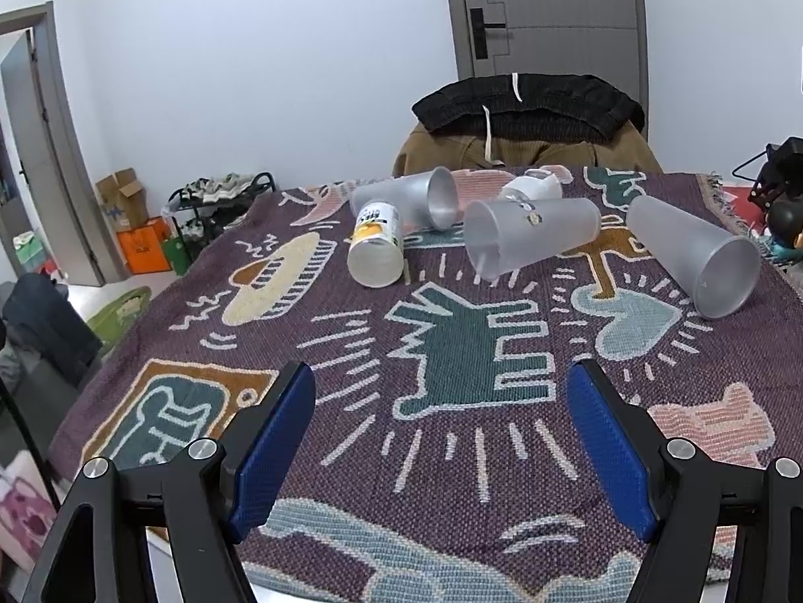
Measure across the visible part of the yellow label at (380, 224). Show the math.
True span ≈ 5.1 cm
Edge pixels: (356, 224), (399, 225)
Span in pixels = sqrt((399 - 356)^2 + (225 - 224)^2) = 43 px
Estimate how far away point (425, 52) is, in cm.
165.2
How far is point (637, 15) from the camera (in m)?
1.439
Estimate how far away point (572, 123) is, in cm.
74.6
